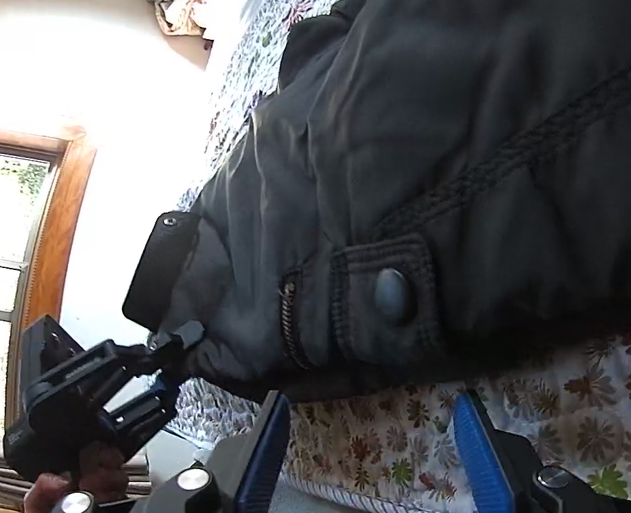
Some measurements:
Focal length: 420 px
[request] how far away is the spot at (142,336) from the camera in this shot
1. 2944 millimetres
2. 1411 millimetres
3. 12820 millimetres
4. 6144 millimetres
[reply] 2.
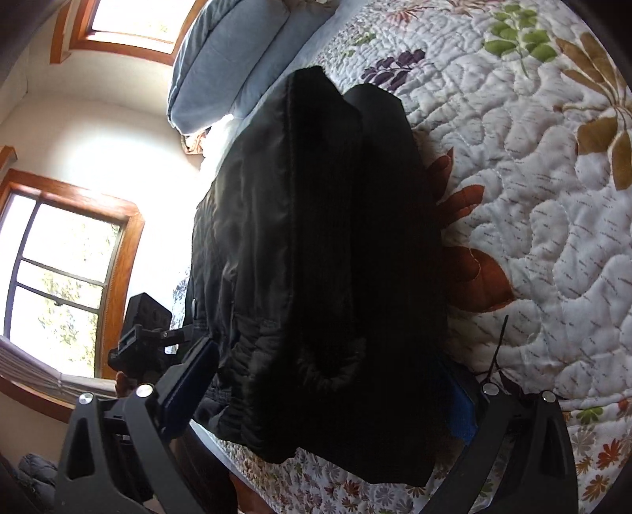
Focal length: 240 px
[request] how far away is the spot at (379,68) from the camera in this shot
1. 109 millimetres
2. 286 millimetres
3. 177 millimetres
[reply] 3.
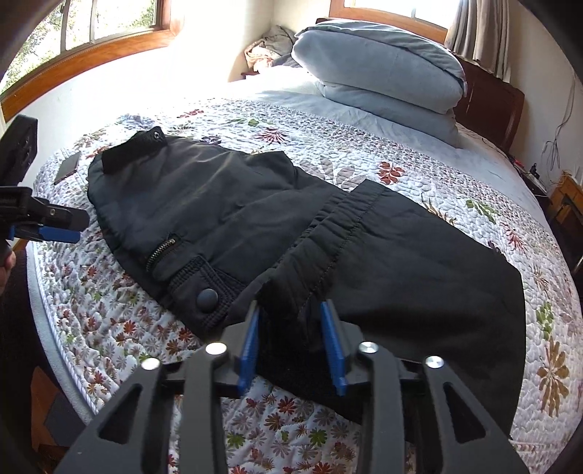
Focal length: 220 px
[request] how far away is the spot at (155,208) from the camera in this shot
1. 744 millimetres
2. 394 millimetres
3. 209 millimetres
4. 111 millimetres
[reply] 3.
